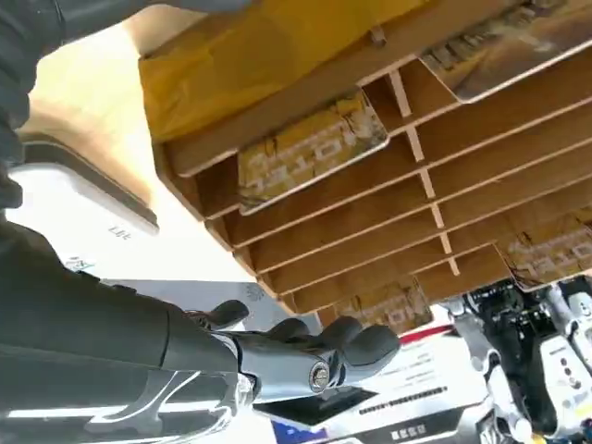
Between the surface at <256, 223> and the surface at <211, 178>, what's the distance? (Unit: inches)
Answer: 1.3
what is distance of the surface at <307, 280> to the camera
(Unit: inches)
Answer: 9.2
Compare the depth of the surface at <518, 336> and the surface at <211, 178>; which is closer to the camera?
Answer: surface at <211, 178>
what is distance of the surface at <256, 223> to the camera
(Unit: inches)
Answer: 8.0
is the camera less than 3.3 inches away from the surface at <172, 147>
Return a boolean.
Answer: False
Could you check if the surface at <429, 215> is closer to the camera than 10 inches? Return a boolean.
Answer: True
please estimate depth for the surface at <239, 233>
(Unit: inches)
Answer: 8.1
